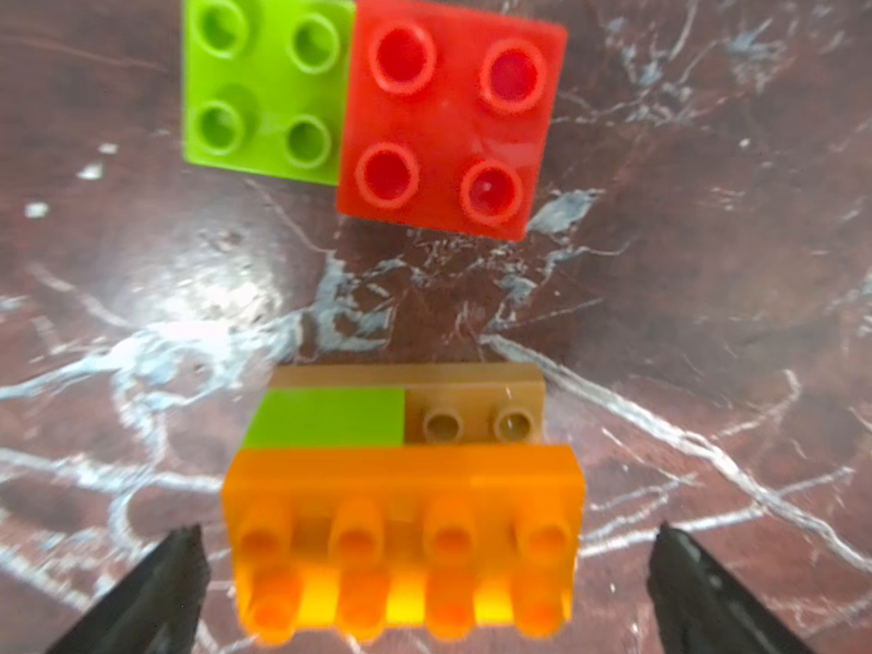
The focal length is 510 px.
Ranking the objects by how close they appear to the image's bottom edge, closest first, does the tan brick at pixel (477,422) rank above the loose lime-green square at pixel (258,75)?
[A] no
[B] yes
[B] yes
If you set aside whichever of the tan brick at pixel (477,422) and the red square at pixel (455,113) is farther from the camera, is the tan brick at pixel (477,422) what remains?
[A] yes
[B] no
[B] no
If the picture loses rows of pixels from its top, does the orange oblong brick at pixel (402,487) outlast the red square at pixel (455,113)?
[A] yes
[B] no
[A] yes
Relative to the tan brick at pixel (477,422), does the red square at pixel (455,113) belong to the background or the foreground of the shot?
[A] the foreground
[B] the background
[A] the foreground
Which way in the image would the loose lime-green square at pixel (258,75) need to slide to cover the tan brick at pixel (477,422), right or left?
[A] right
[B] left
[A] right
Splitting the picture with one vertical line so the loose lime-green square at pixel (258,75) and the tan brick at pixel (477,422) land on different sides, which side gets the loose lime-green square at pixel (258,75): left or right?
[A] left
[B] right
[A] left
